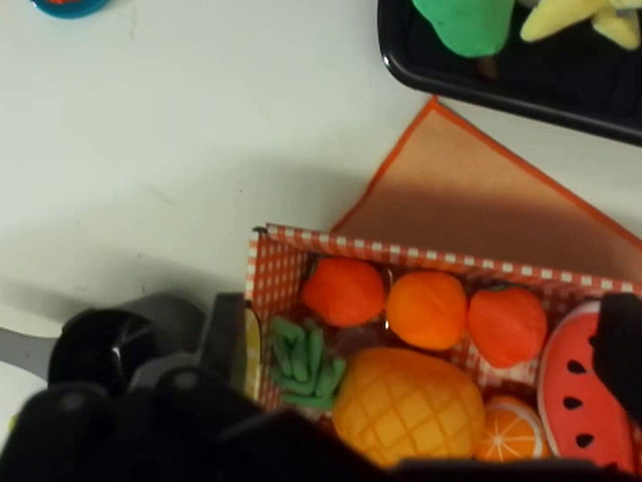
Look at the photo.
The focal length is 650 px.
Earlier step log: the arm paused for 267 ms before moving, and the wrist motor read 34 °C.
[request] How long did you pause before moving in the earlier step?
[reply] I paused for 267 ms.
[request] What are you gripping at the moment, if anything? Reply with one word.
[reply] Nothing
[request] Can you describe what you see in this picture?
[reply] A red-and-white checkered box of toy fruit, including a pineapple and a watermelon slice, sits on a white surface near an orange cloth and a black tray with green and yellow items.
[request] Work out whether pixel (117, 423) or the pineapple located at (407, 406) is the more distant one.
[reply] The pineapple located at (407, 406).
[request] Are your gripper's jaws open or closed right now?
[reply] The gripper is open.
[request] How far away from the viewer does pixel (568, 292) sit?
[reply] Approx. 17.7 inches.
